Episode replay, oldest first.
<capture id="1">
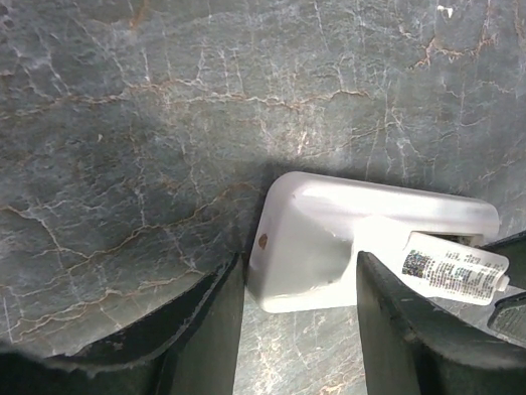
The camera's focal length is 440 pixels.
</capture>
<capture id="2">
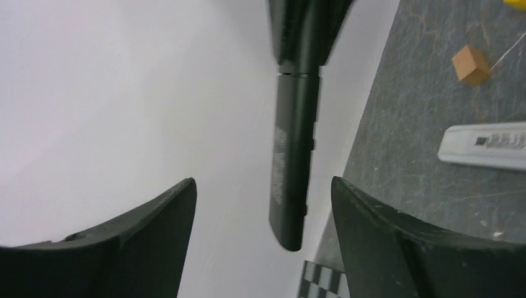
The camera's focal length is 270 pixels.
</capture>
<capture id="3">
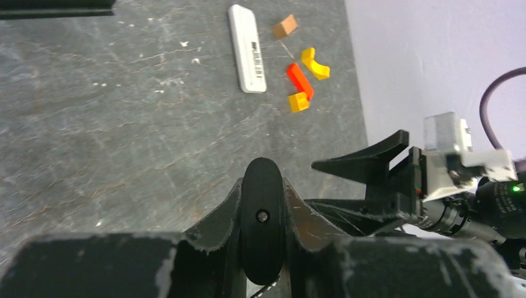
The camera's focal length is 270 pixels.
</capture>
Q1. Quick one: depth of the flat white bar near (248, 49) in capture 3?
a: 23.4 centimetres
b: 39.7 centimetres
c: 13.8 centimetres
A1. b

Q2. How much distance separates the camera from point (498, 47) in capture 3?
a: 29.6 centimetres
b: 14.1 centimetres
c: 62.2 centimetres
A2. c

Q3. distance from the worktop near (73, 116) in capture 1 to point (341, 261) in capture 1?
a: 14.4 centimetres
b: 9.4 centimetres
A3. b

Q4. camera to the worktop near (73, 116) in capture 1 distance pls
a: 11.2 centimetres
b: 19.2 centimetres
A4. a

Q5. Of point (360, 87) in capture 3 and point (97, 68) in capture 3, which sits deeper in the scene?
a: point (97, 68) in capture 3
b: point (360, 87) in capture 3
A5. b

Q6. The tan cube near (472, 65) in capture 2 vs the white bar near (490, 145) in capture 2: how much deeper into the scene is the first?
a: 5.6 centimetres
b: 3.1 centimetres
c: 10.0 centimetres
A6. a

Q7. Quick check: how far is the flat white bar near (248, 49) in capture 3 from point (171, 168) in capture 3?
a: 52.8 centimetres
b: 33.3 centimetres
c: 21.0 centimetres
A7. c

